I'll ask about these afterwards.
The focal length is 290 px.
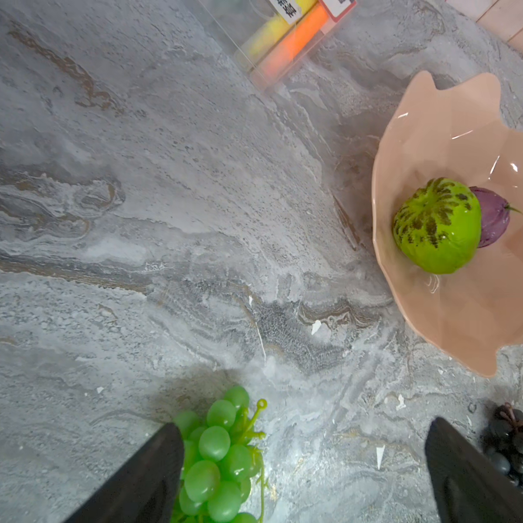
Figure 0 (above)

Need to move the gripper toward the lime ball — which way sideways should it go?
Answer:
right
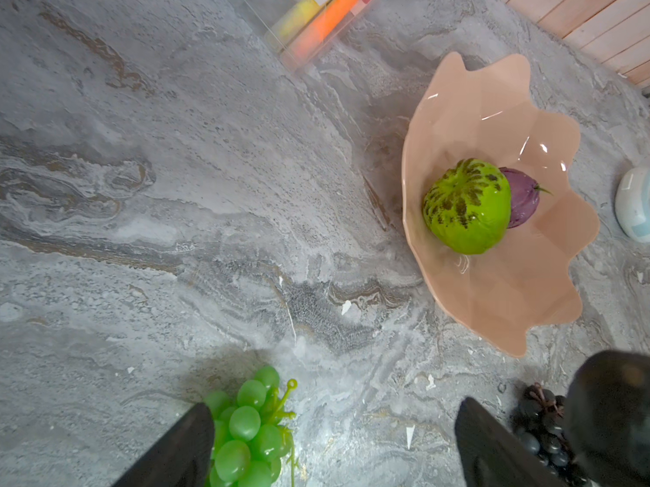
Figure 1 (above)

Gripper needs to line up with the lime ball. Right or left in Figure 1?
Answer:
right
